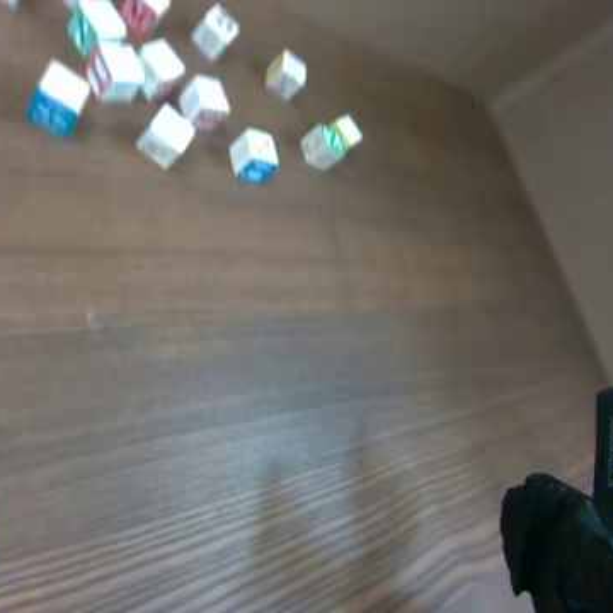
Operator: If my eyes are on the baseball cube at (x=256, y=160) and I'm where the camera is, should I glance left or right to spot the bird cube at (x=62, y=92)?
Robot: left
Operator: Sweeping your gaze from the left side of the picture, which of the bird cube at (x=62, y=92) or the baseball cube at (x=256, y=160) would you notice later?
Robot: the baseball cube
